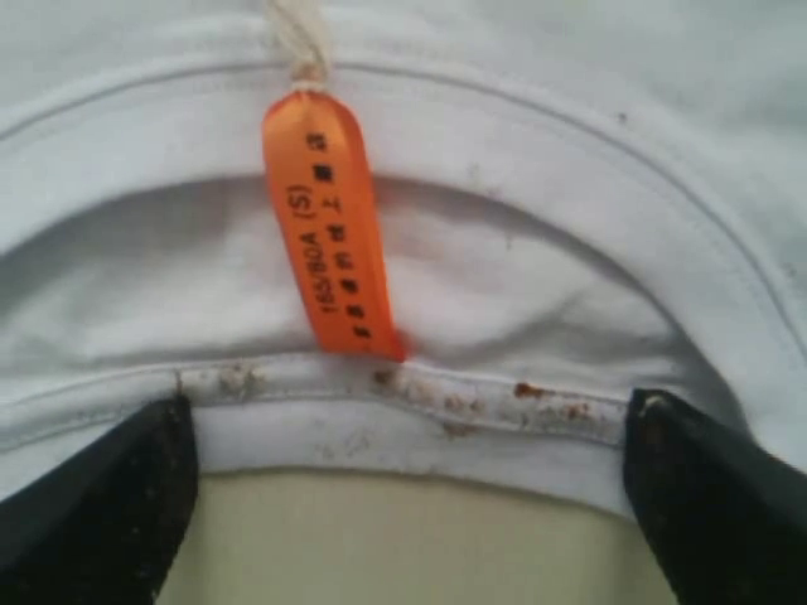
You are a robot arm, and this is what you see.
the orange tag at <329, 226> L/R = left
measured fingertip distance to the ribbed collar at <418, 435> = 0.3 cm
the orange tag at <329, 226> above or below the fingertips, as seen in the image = above
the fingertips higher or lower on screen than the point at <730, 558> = higher
